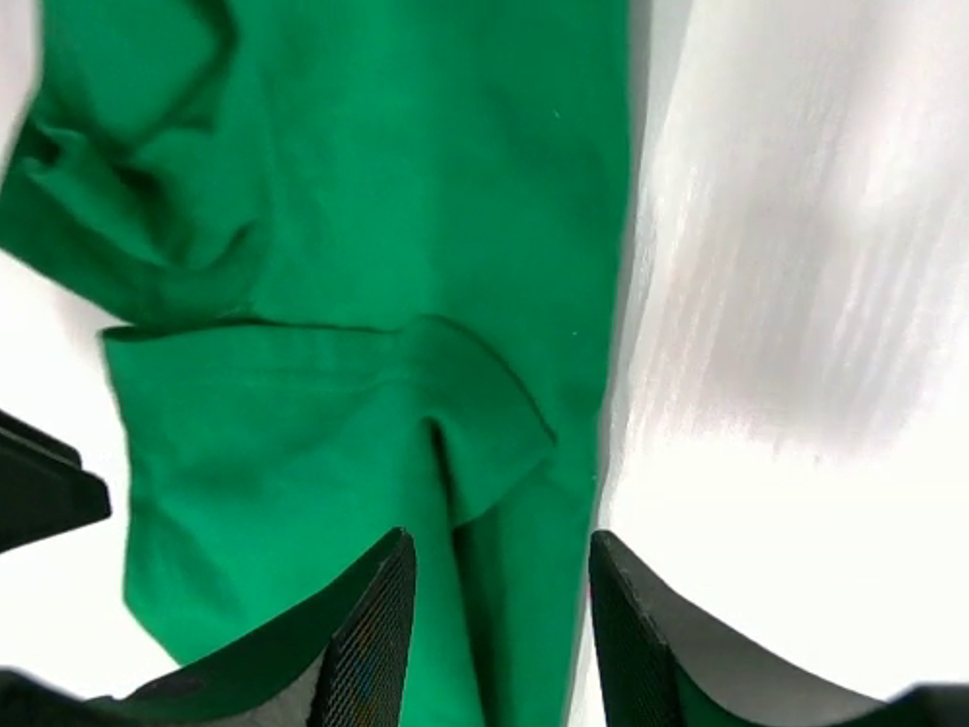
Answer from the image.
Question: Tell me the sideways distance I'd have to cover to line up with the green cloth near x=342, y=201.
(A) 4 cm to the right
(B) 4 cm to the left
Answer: (B) 4 cm to the left

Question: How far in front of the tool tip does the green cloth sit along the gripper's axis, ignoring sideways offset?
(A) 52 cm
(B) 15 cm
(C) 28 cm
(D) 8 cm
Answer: (D) 8 cm

